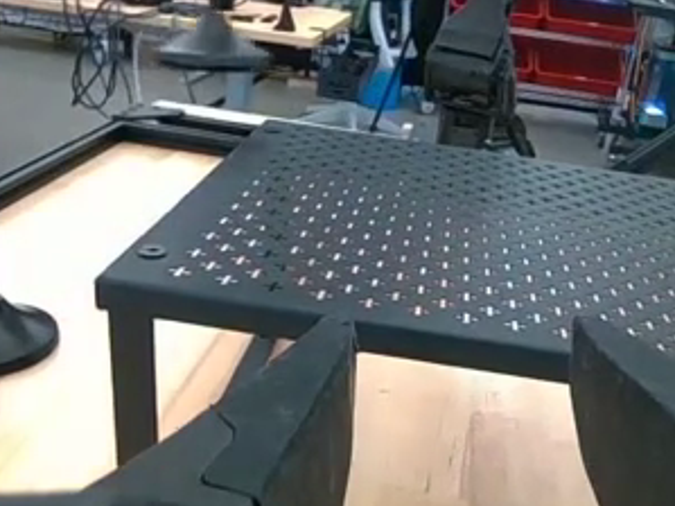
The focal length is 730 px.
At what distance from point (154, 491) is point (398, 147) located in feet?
1.185

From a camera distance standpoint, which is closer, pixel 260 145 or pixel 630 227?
pixel 630 227

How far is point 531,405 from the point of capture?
16.99 inches

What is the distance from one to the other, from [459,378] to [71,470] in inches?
8.75

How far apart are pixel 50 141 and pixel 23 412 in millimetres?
3063

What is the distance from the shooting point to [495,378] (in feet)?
1.487

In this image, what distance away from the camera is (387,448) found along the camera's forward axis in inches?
15.15

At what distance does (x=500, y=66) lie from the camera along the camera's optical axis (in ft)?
2.334

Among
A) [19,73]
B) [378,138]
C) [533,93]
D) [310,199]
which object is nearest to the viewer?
[310,199]

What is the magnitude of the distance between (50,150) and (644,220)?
56.3 cm

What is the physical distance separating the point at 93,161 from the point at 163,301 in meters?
0.534

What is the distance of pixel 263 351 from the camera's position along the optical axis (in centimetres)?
45.6

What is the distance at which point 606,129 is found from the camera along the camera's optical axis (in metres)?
4.223

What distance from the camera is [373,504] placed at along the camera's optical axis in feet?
1.143

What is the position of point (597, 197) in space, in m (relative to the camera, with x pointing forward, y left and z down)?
(0.365, -0.134, -0.028)

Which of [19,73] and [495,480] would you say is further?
[19,73]

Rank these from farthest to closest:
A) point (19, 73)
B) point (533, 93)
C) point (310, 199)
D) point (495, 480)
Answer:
point (533, 93)
point (19, 73)
point (495, 480)
point (310, 199)

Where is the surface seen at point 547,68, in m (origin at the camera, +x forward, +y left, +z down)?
(4.455, -1.323, -1.157)

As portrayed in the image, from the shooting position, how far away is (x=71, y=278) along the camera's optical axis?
519 millimetres

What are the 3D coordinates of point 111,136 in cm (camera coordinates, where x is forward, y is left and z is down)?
(78.3, 23.4, -12.2)

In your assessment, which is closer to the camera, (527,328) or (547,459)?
(527,328)

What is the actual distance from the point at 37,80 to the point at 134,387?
416.6 cm

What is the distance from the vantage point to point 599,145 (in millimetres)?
4004
